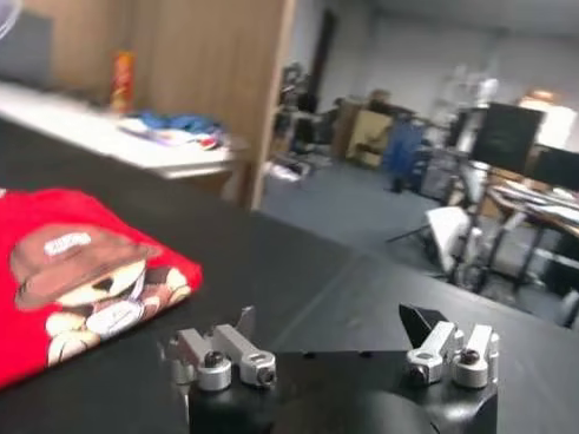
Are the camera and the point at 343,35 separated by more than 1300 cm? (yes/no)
no
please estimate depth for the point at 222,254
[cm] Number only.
51.6
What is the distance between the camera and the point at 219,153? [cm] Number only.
120.4
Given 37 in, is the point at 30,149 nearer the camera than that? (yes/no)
yes
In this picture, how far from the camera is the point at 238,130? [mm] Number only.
1619
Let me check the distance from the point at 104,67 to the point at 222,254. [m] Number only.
1.657
